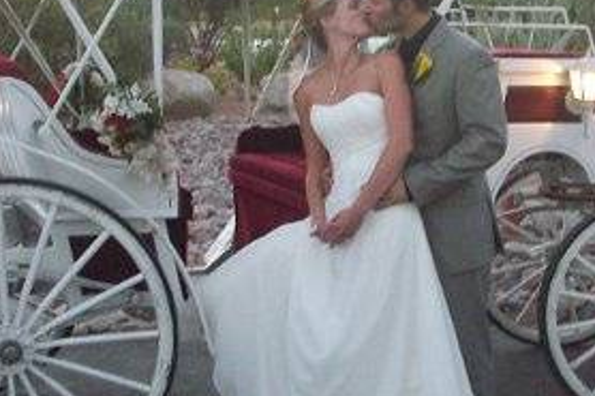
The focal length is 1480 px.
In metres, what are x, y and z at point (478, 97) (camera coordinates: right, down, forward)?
(0.57, -0.32, 4.69)

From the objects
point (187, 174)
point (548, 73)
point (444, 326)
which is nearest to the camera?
point (444, 326)

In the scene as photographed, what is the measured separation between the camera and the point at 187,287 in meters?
5.42

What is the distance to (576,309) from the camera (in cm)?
670

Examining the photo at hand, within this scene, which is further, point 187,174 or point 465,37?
point 187,174

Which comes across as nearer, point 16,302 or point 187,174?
point 16,302

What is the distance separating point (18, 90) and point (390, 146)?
54.7 inches

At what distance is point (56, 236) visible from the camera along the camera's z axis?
5.26 m

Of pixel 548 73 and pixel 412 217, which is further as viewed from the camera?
pixel 548 73

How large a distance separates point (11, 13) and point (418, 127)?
2059 mm

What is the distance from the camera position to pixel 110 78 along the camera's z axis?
5430mm

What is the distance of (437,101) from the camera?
4774 millimetres

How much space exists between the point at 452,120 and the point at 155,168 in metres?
1.12

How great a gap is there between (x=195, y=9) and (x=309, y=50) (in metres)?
21.3

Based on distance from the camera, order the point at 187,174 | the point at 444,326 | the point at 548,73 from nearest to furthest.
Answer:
1. the point at 444,326
2. the point at 548,73
3. the point at 187,174

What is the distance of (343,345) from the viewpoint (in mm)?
4769

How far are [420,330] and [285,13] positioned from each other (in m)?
20.2

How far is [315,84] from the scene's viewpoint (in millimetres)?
4968

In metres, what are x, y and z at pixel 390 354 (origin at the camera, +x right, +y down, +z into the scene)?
(0.30, 0.50, 4.73)

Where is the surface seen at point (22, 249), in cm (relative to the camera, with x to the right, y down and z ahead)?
(-95, 18, 526)

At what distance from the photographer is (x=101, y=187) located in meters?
5.36

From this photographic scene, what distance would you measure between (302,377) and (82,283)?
1084 millimetres

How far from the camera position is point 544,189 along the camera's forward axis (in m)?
6.45
